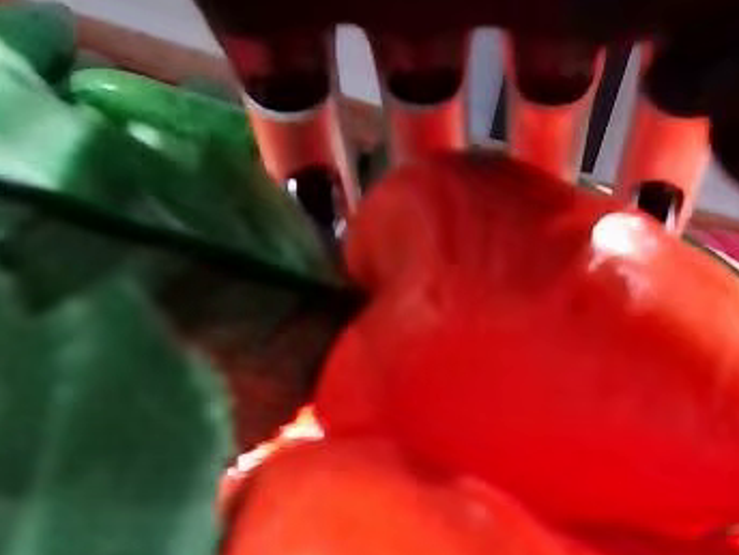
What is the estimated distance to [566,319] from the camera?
3.11 inches

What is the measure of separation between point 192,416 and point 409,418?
0.079 feet

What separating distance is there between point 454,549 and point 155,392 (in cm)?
3.5

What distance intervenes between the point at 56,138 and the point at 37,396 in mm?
27

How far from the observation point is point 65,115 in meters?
0.081

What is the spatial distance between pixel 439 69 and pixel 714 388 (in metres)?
0.068

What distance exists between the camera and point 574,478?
76 mm

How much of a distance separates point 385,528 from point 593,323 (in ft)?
0.122

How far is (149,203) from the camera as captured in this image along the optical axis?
0.080m

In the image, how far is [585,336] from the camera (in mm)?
78

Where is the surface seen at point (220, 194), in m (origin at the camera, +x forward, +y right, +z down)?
(0.085, -0.017, -0.009)

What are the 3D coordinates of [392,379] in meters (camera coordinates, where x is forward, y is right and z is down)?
(0.081, 0.003, 0.013)

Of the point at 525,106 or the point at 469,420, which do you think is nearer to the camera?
the point at 469,420

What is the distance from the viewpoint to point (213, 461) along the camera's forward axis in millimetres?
68

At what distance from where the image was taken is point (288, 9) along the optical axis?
8.5 cm

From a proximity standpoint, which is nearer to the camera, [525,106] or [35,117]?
[35,117]

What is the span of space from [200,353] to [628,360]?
52 mm

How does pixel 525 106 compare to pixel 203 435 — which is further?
pixel 525 106

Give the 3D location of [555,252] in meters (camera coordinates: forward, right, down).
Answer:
(0.082, 0.024, -0.003)

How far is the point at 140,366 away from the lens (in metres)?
0.074

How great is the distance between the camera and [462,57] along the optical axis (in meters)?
0.112
